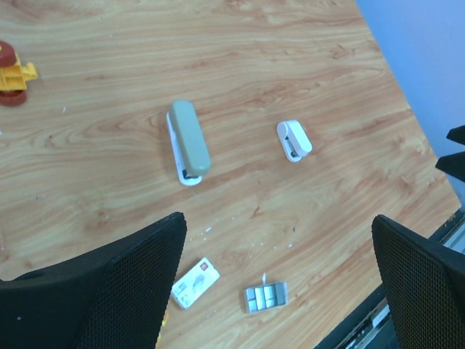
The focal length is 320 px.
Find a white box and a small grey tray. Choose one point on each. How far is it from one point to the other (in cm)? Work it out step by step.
White box: at (201, 277), depth ≈ 37.0 cm
Small grey tray: at (267, 296), depth ≈ 41.6 cm
Gap across the image ≈ 8.6 cm
Depth gap = 41.6 - 37.0 = 4.6 cm
Total distance = √(gap across the image² + depth gap²) = √(8.6² + 4.6²) = 9.8 cm
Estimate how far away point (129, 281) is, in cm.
9.4
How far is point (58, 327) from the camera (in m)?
0.065
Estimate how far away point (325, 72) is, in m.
0.628
